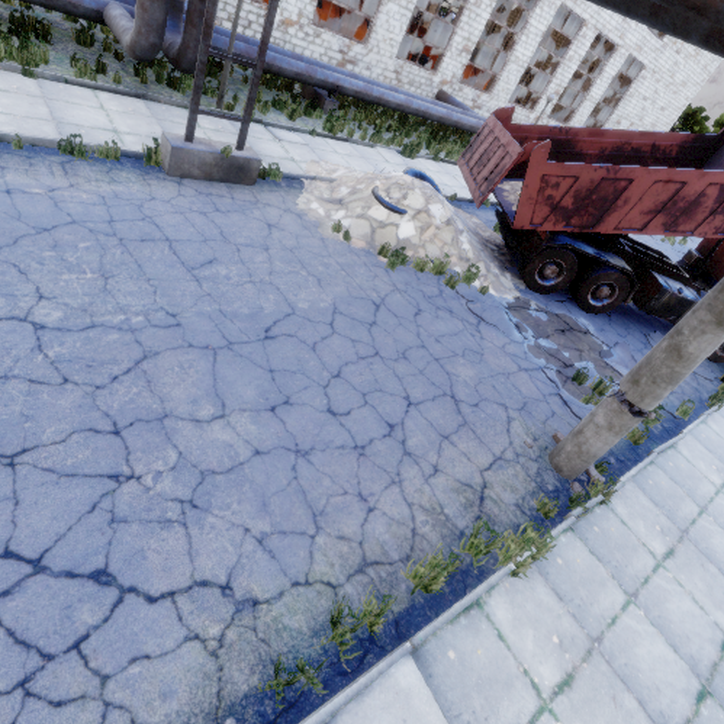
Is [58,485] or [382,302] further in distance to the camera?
[382,302]

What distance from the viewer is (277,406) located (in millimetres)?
5662

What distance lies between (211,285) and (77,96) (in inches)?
246

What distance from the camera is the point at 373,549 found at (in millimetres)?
4821

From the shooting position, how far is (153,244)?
22.8 ft

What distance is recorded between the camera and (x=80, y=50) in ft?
37.1

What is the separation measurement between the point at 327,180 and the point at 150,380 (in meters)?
7.68

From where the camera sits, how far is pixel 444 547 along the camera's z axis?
5145 millimetres

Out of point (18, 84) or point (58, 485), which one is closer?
point (58, 485)

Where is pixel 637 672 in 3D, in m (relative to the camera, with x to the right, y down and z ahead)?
(2.90, 3.23, 4.95)

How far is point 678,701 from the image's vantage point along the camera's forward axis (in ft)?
16.0

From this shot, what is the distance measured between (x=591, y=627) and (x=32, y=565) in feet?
17.5

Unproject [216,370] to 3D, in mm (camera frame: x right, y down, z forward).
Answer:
(-1739, 85, 5701)

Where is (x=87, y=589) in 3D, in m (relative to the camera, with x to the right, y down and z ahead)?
(-2.06, 1.71, 3.71)

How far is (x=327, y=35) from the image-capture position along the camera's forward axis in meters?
18.0

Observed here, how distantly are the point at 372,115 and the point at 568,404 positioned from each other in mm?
13843

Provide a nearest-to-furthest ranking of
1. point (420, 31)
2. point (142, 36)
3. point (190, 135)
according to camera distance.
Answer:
point (190, 135), point (142, 36), point (420, 31)

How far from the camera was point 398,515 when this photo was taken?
521 centimetres

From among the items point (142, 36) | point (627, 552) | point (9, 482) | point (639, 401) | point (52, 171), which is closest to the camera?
point (9, 482)

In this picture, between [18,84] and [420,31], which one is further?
[420,31]

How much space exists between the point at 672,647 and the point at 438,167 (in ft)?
49.7

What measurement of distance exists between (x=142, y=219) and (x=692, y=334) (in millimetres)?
7697

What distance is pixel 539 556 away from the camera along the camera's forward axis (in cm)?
536
